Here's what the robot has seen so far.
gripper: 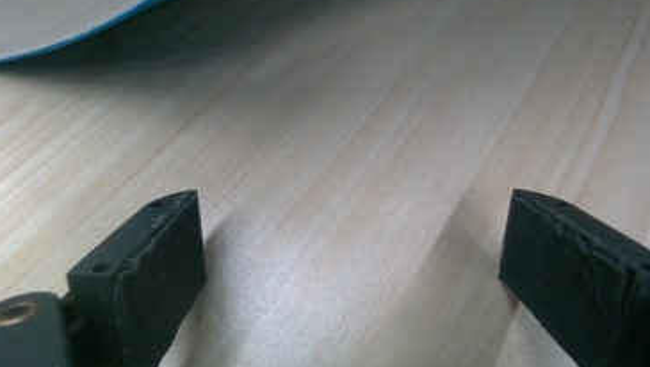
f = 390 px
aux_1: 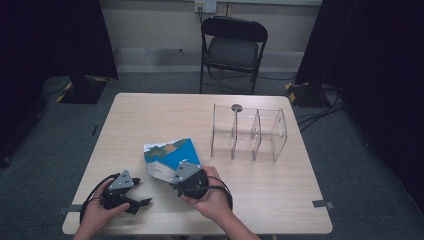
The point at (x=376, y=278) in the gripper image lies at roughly 4 inches from the camera.
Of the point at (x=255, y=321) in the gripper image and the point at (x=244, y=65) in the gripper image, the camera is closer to the point at (x=255, y=321) in the gripper image.
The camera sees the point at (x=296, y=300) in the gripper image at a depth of 4 inches.
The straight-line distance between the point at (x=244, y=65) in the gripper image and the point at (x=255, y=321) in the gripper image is 4 inches.
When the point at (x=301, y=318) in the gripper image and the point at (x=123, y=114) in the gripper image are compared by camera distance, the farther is the point at (x=123, y=114) in the gripper image.
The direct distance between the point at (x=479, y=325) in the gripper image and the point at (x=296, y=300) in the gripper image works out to 2 inches.
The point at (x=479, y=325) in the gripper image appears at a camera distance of 4 inches.
